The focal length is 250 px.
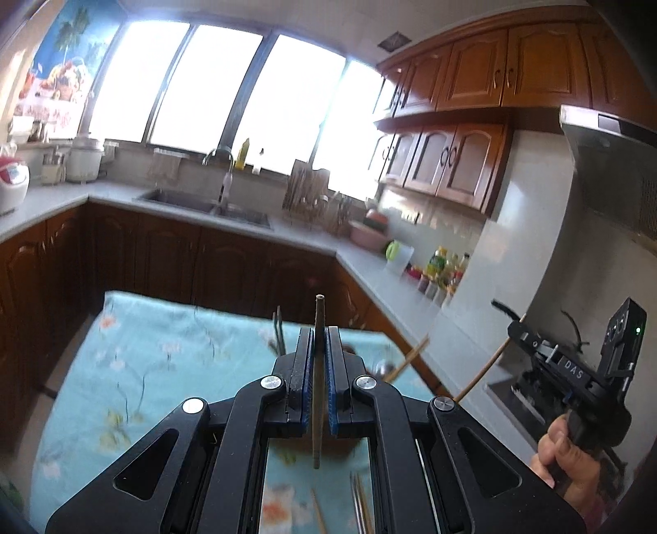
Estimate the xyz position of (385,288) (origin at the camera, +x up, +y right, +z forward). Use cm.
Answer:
(-8.0, 29.1, 104.0)

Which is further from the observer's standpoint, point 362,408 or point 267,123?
point 267,123

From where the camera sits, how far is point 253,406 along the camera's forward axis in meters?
0.07

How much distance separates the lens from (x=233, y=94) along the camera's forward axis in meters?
1.48

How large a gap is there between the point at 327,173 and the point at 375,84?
956mm

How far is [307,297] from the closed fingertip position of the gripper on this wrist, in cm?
131.7

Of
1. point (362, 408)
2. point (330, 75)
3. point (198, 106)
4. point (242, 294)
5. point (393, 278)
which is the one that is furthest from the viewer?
point (330, 75)

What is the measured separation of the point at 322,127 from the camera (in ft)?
5.71

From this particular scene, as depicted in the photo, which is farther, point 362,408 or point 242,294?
point 242,294

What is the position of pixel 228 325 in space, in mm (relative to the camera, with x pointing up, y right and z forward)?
(-130, -206, 562)

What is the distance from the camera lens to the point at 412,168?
4.233ft

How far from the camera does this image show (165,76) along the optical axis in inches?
48.40

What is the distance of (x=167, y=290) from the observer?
120.3 cm

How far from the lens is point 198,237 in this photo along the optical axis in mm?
1148

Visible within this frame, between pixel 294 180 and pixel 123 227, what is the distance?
3.452ft

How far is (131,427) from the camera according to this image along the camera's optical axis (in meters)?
0.24

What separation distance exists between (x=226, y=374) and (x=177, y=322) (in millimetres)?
177

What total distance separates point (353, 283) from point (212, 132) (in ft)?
4.88

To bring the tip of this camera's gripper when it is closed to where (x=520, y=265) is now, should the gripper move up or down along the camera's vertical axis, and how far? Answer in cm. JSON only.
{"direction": "up", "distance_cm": 5.2}

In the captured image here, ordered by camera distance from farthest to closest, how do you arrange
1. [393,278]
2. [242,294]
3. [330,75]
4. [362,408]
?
[330,75]
[242,294]
[393,278]
[362,408]

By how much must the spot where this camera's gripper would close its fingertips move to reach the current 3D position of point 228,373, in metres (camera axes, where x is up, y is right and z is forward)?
(-0.161, -0.165, 0.301)

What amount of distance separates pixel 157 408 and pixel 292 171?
152.2 cm

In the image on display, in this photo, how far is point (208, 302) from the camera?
4.269ft

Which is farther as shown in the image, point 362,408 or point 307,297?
point 307,297

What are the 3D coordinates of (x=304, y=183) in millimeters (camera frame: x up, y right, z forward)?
(543, -79, 1531)

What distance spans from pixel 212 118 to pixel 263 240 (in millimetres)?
1129

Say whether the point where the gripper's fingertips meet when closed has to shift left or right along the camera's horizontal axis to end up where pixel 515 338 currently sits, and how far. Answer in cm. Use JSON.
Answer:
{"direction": "right", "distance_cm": 19.5}
